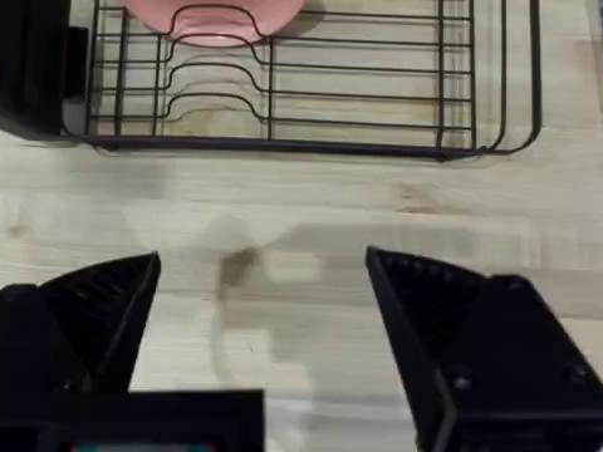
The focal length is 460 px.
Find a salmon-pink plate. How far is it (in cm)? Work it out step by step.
Location: (214, 24)
Edge pixels: (145, 23), (288, 23)
Span in pixels = 288 - 145 = 143 px
Physical span: about 13.3 cm
Depth = focal length * physical span / span in pixels = 460 * 13.3 / 143 = 42.8 cm
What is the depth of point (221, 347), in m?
0.43
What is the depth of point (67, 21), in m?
0.42
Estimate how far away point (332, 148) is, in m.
0.44
